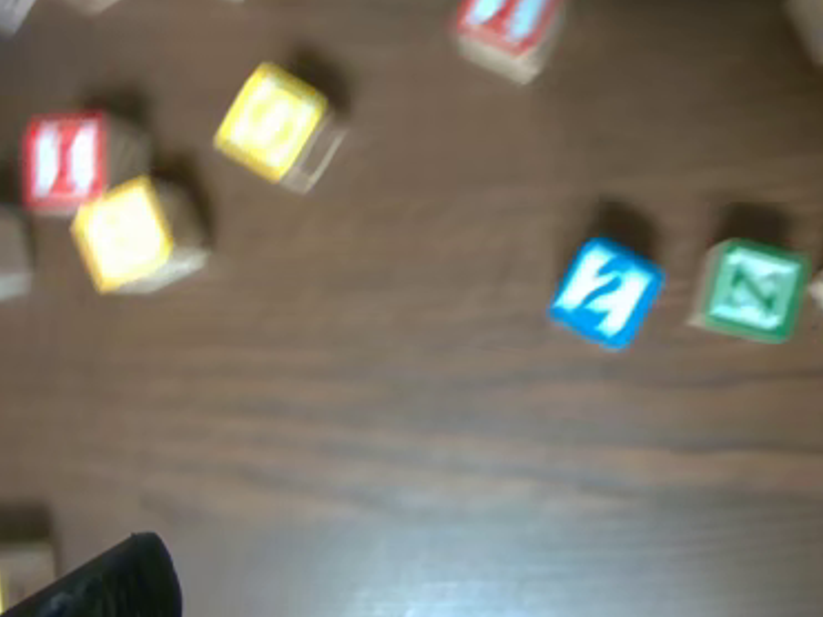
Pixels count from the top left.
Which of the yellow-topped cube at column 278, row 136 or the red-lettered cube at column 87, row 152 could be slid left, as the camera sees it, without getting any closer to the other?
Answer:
the red-lettered cube
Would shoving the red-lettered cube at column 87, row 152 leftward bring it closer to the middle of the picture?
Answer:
no
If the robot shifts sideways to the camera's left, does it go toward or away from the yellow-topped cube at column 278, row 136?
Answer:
toward
